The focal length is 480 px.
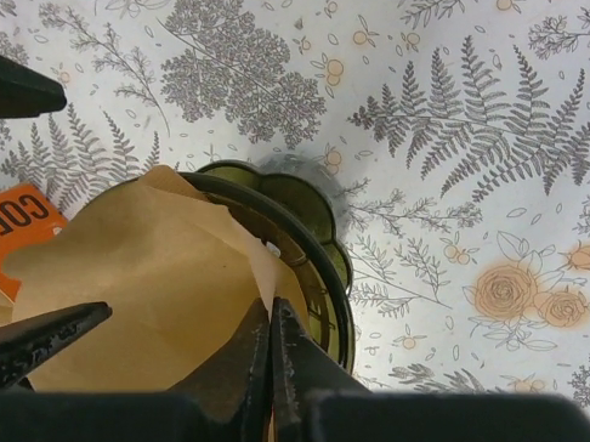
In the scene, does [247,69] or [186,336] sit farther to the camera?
[247,69]

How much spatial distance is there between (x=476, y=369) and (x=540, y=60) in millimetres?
218

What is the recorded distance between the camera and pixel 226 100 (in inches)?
13.48

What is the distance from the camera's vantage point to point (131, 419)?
35 mm

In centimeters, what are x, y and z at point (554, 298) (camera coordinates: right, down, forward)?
(18.1, 5.4, 33.6)

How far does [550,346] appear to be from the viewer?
34.3 cm

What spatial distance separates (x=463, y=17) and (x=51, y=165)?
1.046 feet

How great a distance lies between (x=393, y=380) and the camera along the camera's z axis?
14.50 inches

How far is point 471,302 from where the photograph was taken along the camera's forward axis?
346 mm

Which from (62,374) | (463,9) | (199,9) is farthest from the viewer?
(199,9)

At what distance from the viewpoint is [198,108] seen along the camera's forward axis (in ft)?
1.138

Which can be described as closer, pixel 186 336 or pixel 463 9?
pixel 186 336

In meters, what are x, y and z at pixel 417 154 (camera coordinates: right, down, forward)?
(0.083, -0.045, 0.330)

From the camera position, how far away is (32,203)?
0.366 metres

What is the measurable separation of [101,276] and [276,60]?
9.09 inches

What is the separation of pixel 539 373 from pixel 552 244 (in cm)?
9.8

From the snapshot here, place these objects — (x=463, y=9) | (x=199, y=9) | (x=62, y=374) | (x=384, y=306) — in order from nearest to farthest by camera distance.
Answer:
(x=62, y=374)
(x=463, y=9)
(x=199, y=9)
(x=384, y=306)

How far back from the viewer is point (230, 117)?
345 mm

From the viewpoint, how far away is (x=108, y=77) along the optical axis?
35.3 cm

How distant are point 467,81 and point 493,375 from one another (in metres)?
0.212

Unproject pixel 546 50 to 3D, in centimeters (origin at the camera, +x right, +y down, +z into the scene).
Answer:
(15.6, -10.5, 30.5)

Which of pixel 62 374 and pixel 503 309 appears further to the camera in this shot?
pixel 503 309

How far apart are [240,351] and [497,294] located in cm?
29.1
